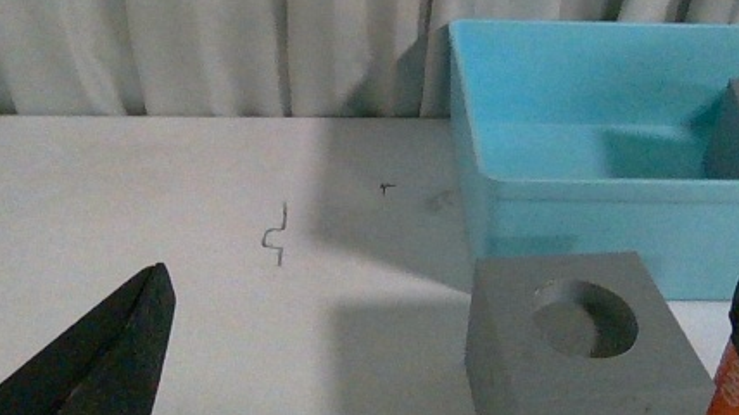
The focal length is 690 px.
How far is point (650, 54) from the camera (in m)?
0.599
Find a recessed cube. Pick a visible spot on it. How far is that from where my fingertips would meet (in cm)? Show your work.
Where the fingertips would meet: pixel (436, 273), depth ≈ 10.2 cm
Recessed cube: pixel (575, 396), depth ≈ 29.0 cm
Ahead = object depth − fingertip depth = 29.0 − 10.2 = 18.8 cm
Right of the fingertips ≈ 7.6 cm
Down from the fingertips ≈ 9.2 cm
Total distance = √(ahead² + right² + down²) = √(18.8² + 7.6² + 9.2²) = 22.3 cm
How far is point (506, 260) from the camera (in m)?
0.363
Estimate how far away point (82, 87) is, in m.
0.619
